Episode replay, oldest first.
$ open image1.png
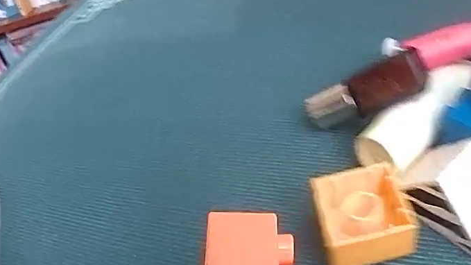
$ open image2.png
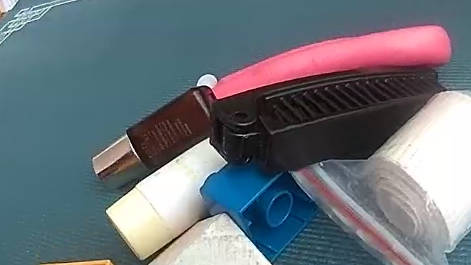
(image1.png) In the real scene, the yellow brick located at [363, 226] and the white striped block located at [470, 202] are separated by 4.2 cm, point to point.
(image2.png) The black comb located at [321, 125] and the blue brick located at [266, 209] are 3.1 cm apart.
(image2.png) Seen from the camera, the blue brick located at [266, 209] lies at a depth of 12.9 cm.
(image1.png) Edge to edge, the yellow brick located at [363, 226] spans 3.3 cm.
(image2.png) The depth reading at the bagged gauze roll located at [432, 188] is 10.7 cm.
